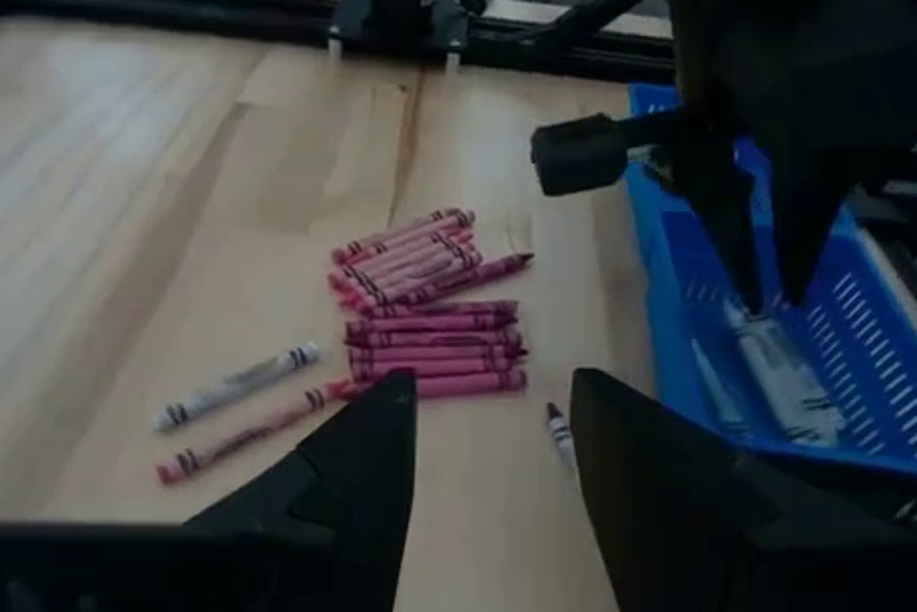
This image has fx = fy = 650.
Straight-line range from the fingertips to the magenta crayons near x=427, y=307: 24 centimeters.
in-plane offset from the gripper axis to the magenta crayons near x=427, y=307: Left by 2 centimeters, down by 7 centimeters.
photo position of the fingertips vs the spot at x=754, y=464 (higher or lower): Higher.
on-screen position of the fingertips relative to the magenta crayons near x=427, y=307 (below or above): Below.
